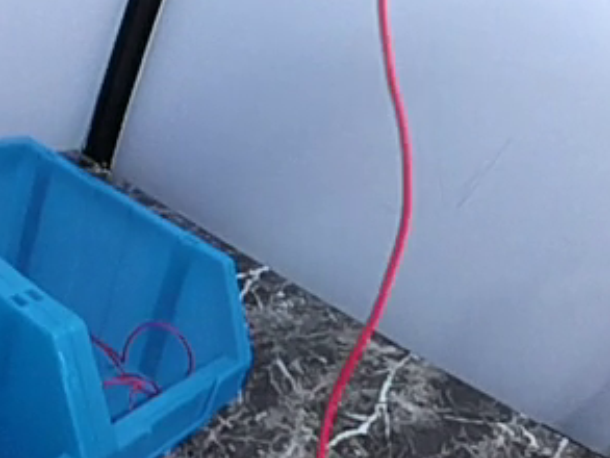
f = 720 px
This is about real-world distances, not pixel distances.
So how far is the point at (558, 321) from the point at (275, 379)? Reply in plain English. It's about 30.4 cm.
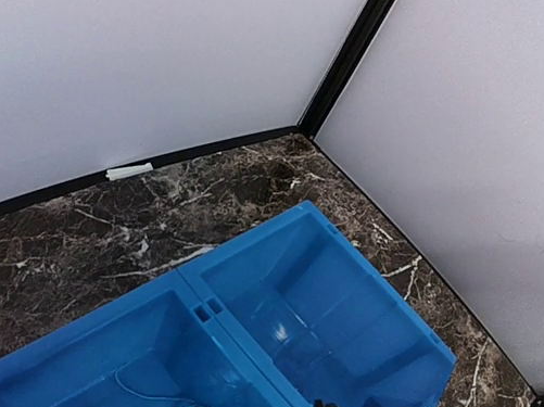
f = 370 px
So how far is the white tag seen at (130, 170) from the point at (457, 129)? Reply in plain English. It's about 48.7 cm.
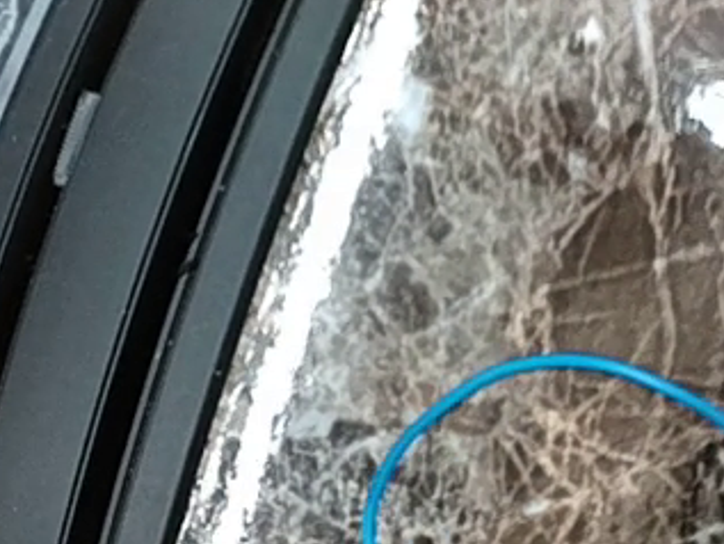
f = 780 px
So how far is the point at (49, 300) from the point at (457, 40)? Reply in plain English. It's about 8.1 cm.
